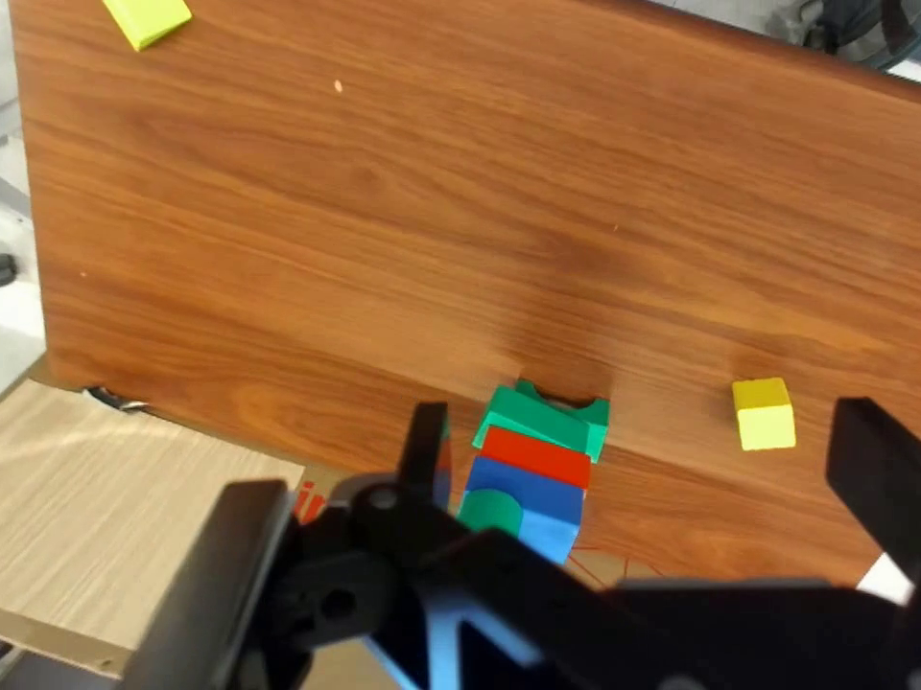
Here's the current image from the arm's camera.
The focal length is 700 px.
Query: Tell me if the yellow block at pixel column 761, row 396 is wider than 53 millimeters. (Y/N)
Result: N
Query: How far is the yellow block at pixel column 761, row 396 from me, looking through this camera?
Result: 408 millimeters
